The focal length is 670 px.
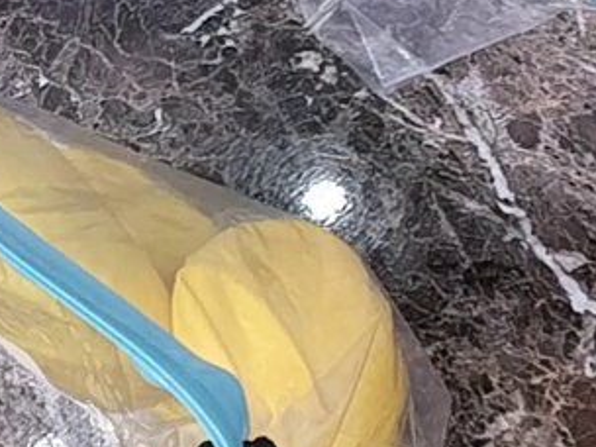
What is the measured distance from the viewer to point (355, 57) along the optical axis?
31.3cm

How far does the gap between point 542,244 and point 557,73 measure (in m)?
0.078

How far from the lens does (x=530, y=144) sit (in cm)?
27.1

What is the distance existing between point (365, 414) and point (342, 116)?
17.2 centimetres

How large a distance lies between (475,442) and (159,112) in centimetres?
22.1

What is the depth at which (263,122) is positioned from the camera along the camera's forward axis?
316mm

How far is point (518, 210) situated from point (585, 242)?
3.0 cm

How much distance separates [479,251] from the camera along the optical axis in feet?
0.864

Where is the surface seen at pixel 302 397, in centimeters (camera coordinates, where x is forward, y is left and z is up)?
(15.5, -0.2, -4.1)

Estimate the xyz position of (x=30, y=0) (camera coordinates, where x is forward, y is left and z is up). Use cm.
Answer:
(41.2, 18.1, 14.8)

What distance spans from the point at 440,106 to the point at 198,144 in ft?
0.385

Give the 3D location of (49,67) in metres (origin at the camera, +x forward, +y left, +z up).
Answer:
(0.380, 0.150, 0.093)

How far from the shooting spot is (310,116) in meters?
0.310

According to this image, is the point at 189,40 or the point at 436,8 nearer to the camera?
the point at 436,8

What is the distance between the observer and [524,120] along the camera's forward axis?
276 millimetres

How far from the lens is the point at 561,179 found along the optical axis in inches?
10.32

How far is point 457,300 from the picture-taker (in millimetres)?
260

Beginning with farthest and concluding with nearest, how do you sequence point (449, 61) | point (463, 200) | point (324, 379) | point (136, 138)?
point (136, 138)
point (449, 61)
point (463, 200)
point (324, 379)

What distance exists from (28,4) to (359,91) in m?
0.250

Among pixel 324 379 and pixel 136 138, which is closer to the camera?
pixel 324 379

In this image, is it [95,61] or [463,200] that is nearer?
[463,200]

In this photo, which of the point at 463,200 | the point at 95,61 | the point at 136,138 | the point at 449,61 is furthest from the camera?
the point at 95,61

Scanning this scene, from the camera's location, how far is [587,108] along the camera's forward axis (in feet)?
0.879
